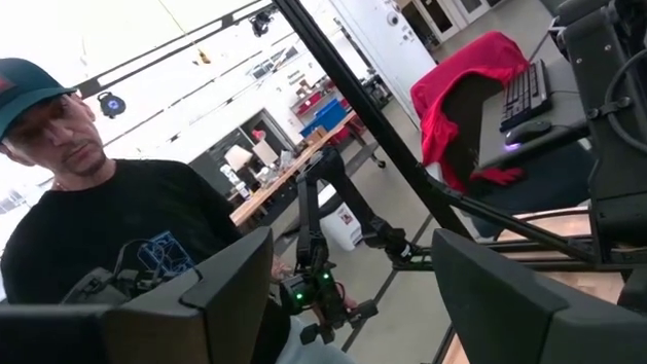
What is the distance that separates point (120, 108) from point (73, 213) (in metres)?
3.853

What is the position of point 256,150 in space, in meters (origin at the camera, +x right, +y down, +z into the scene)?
(-0.694, -0.326, 3.463)

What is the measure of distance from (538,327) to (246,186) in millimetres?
3586

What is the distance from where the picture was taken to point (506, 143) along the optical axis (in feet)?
3.175

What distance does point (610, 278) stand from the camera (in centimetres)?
54.4

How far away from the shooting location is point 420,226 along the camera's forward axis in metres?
2.831

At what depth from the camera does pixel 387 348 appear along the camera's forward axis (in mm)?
1967

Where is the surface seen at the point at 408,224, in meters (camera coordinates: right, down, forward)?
(0.756, 0.378, 2.963)

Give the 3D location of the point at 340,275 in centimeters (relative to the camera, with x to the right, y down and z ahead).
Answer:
(16.3, 87.0, 312.0)

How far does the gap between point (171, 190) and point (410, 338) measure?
1.692m

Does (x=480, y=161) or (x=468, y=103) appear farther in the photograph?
(x=468, y=103)

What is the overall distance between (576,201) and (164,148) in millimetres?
4154

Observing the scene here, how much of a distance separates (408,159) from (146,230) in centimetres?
54.5

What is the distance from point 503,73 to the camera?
142.3 cm

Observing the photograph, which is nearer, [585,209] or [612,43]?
[612,43]

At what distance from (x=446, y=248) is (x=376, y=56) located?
4491 mm

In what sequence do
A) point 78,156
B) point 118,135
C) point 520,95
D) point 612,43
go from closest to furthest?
1. point 612,43
2. point 78,156
3. point 520,95
4. point 118,135

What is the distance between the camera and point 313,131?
3.615 m

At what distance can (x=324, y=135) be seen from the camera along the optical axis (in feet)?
11.845

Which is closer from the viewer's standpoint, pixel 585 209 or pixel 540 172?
pixel 585 209

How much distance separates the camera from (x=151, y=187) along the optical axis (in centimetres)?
71.3

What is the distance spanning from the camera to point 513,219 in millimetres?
614

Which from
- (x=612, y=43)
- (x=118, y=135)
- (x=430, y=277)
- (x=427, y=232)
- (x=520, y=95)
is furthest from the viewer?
(x=118, y=135)
